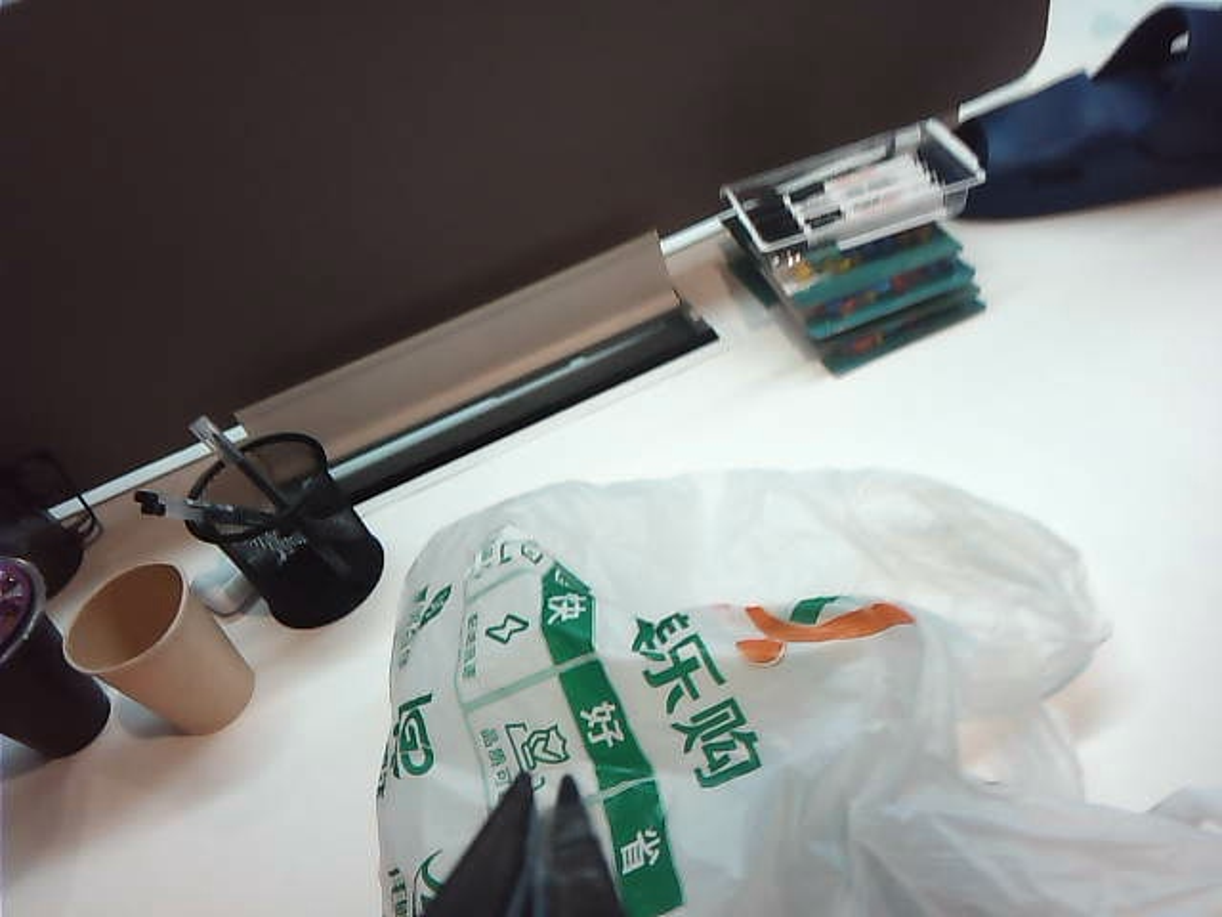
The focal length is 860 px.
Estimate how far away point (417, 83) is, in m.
0.606
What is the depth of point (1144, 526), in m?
0.493
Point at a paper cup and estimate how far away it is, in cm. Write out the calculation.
Pixel: (165, 652)
Endpoints: (102, 583), (212, 732)
Apparent size = √((212 − 102)² + (732 − 583)²) = 185 px
Real size ≈ 11.1 cm
Distance from the camera = focal length × real size ÷ apparent size = 860 × 11.1 ÷ 185 = 51.6 cm
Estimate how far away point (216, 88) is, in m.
0.561
